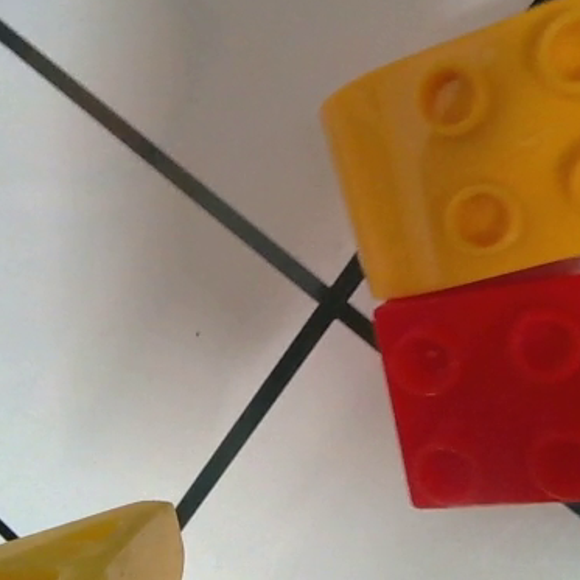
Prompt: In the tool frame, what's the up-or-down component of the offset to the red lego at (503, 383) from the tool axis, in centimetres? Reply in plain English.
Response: Around 2.5 centimetres up, I think.

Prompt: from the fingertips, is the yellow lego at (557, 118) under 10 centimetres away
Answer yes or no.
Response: yes

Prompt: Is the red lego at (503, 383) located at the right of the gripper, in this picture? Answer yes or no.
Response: yes

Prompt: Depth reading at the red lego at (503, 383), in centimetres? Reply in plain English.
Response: About 8.3 centimetres from the camera.

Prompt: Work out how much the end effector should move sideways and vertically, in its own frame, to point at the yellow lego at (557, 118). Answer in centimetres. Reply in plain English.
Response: You'd move 2.2 centimetres right and 5.9 centimetres up.

